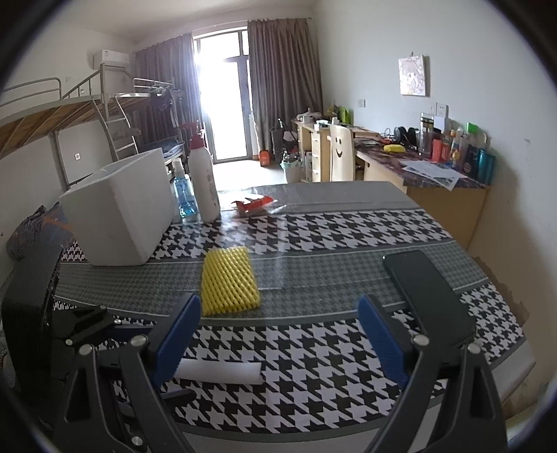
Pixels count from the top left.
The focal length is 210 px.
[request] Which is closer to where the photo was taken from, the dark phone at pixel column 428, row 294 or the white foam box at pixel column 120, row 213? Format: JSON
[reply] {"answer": "dark phone"}
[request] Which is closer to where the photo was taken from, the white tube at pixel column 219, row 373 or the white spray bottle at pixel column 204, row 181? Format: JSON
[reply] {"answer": "white tube"}
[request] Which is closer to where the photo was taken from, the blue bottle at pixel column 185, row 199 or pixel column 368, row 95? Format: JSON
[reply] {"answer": "blue bottle at pixel column 185, row 199"}
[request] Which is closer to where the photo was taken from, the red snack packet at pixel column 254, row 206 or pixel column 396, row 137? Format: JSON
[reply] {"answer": "red snack packet at pixel column 254, row 206"}
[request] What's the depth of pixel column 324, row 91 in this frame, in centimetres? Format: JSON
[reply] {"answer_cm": 258.7}
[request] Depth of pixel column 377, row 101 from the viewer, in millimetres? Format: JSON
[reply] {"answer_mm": 1309}
